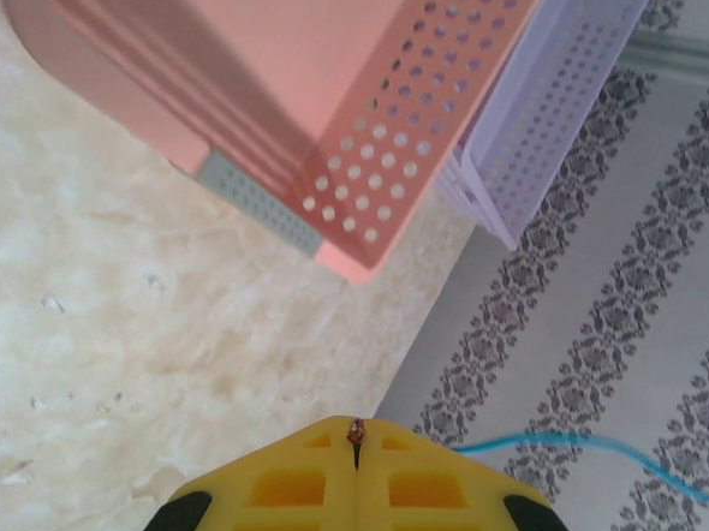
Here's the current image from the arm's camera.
For the point at column 707, row 263 versus the point at column 220, row 10, the deeper object is the point at column 707, row 263.
For the point at column 369, row 155 versus the point at column 642, row 89, the deeper object is the point at column 642, row 89.
For the point at column 444, row 75 versus the point at column 483, row 452, the deeper object is the point at column 483, row 452.
A string stretched from the point at column 220, row 10 to the point at column 707, row 263 would measure 0.63m.
